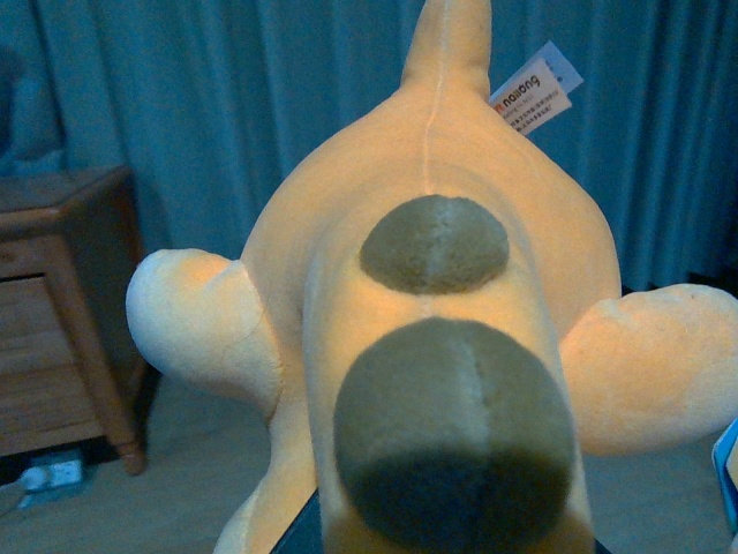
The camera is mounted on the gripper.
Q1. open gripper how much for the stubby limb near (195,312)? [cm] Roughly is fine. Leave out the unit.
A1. 4

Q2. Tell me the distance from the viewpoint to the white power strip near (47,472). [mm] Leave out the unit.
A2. 821

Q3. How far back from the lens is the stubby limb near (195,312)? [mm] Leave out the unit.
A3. 123

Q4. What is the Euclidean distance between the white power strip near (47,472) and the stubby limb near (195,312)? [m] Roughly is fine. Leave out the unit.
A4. 0.94

